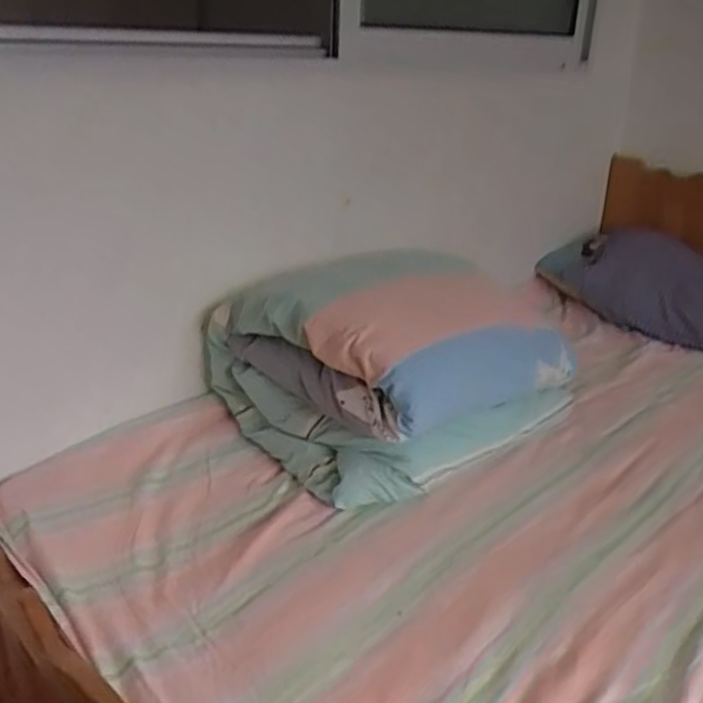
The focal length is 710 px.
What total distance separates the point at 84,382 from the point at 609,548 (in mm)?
1088

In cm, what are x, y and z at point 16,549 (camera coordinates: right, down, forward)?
(-50.0, 29.7, 106.8)

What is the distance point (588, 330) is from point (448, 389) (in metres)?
1.044

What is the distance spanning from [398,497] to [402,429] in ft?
0.577

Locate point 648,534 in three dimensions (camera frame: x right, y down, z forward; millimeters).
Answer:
(526, 324, 1266)

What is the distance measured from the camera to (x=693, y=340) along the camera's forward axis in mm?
2137

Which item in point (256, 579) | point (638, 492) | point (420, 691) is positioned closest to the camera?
point (420, 691)

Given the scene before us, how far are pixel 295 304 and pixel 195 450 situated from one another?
38.1 centimetres

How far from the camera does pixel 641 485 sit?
4.685ft

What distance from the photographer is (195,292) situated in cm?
159.6

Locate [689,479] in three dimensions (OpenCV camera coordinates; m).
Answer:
(0.682, 0.257, 1.439)

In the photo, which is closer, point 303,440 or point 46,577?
point 46,577

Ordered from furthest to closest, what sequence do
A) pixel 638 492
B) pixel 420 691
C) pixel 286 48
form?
pixel 286 48 → pixel 638 492 → pixel 420 691

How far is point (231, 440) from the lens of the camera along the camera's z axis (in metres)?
1.464

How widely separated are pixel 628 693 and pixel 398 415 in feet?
1.607

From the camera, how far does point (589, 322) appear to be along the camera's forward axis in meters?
2.374

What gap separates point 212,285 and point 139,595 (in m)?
0.727

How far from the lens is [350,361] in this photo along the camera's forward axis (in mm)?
1218

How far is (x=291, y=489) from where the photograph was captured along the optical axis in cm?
132.3

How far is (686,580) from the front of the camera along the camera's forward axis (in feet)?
3.752

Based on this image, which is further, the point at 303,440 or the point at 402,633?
the point at 303,440

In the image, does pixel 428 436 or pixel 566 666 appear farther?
pixel 428 436

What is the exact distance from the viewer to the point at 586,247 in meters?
2.679
